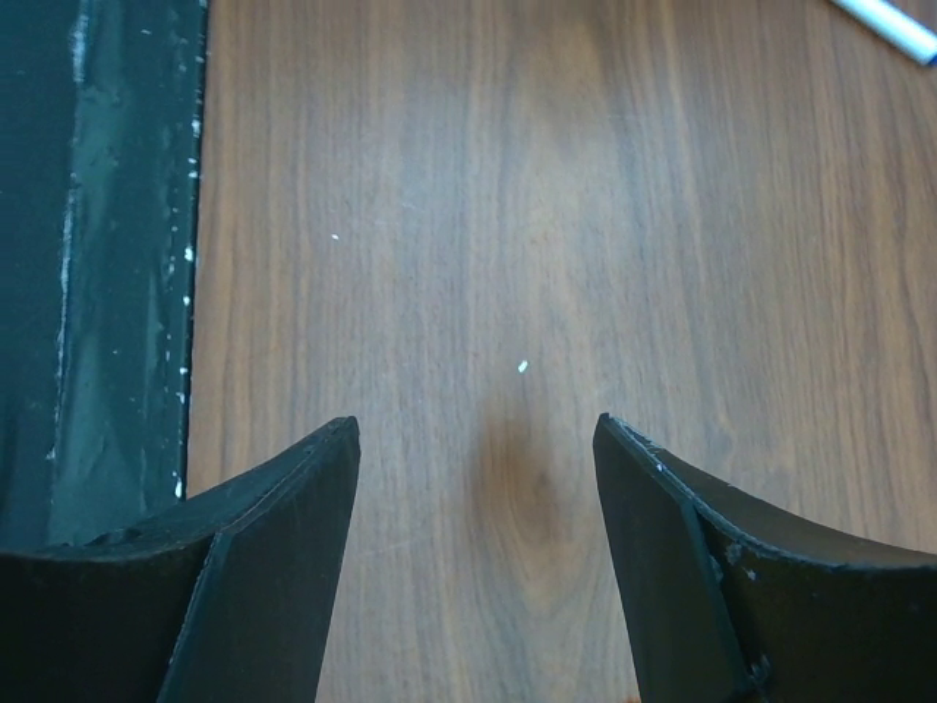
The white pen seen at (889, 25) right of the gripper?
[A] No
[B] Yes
[B]
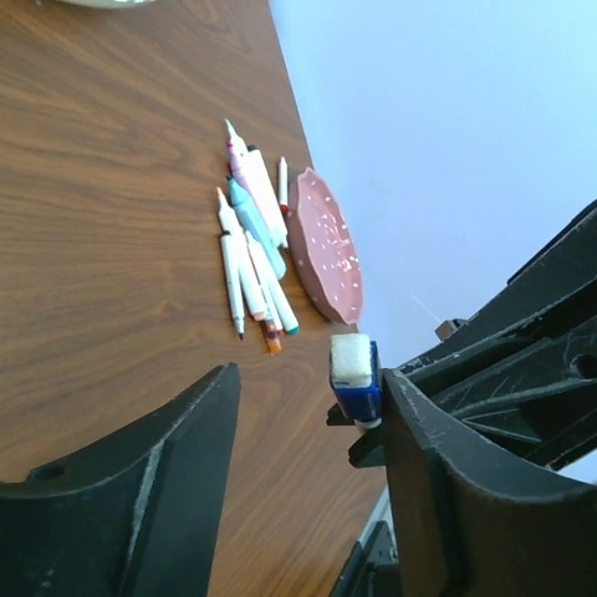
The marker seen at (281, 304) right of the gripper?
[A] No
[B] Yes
[A]
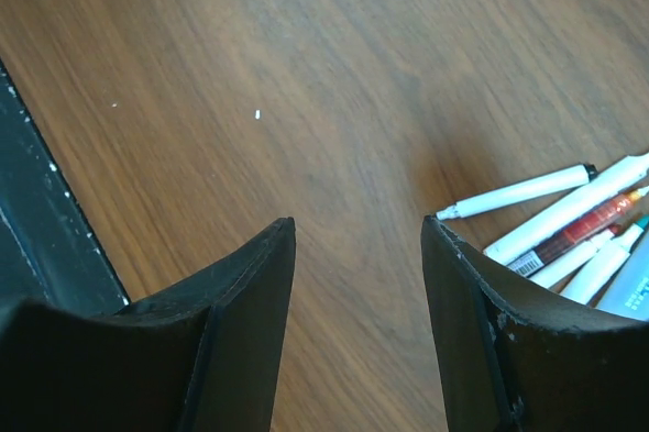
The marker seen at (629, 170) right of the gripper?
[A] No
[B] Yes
[B]
